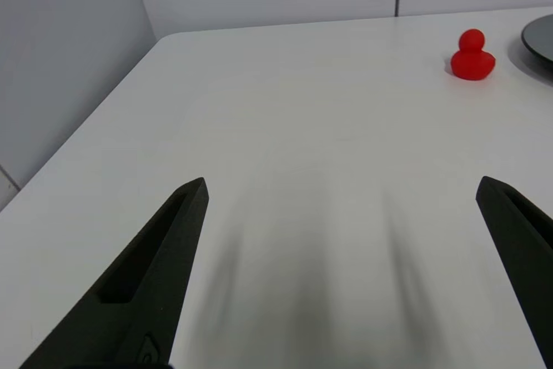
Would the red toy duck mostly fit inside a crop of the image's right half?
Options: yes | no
yes
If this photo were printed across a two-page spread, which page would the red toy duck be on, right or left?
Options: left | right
right
